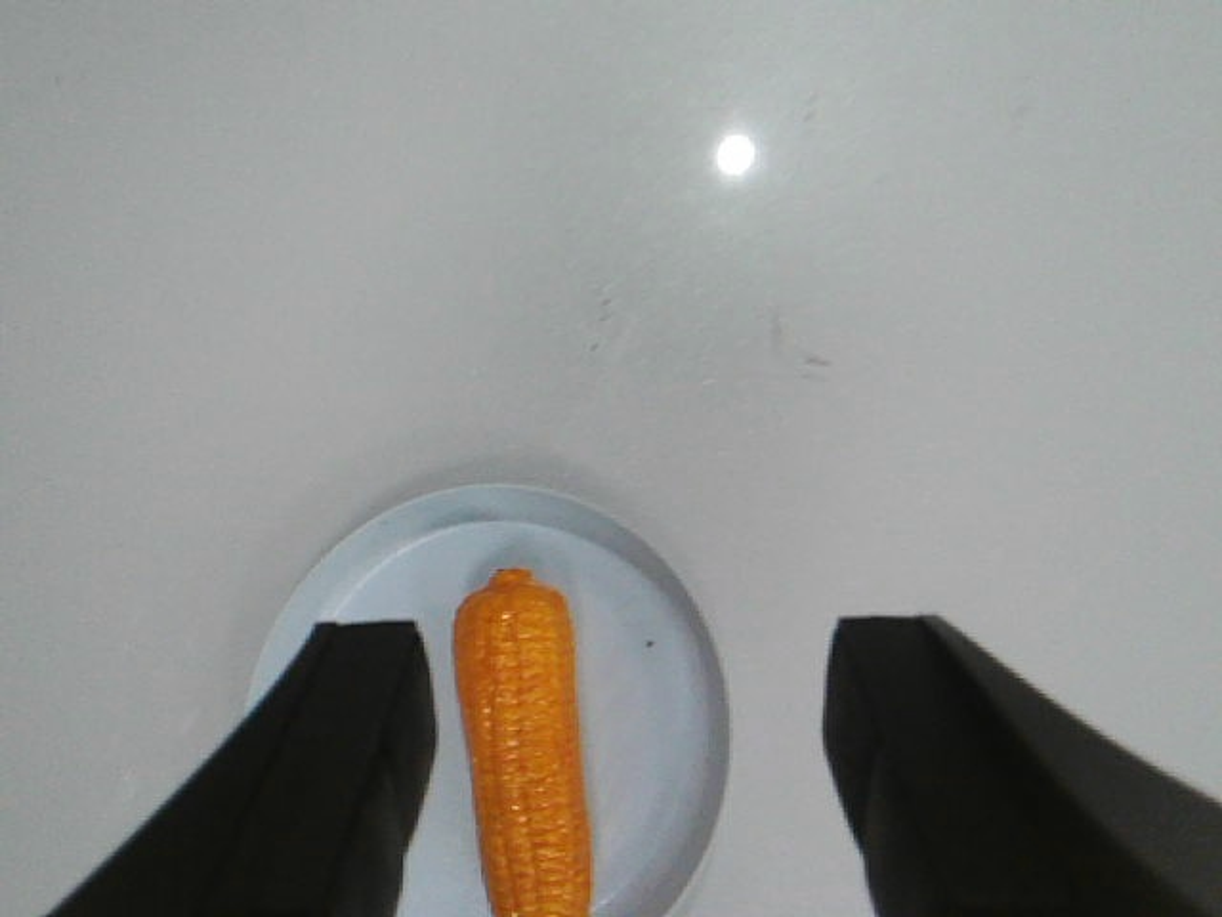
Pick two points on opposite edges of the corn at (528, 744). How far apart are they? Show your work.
True size ≈ 4.0 cm
Opposite edges: (467, 749), (580, 740)
Size in pixels = sqrt((580 - 467)^2 + (749 - 740)^2) = 113 px
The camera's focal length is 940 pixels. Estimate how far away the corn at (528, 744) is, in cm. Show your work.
Depth = focal length * true size / size in pixels = 940 * 4.0 / 113 = 33.3 cm
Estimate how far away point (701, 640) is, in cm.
36.8
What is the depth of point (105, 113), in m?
0.433
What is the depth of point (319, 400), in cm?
40.1
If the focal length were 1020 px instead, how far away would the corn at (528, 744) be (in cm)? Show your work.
Depth = focal length * true size / size in pixels = 1020 * 4.0 / 113 = 36.1 cm
